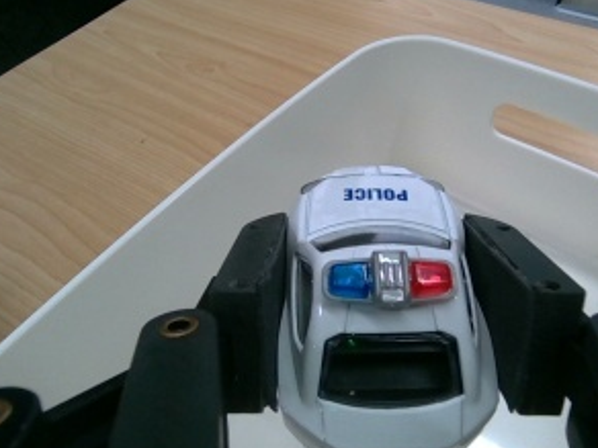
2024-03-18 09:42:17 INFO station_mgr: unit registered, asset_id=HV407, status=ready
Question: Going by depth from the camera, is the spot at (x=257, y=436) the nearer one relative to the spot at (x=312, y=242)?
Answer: No.

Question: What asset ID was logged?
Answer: HV407

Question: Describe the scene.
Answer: A white toy police car with blue and red roof lights sits between two black gripper fingers. Below it is a white plastic bin with a handle cutout, resting on a light wood-grain table.

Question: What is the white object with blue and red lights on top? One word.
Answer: Car

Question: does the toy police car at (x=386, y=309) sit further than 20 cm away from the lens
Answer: No.

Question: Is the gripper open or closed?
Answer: The gripper is closed on the toy car, with a finger against each side.

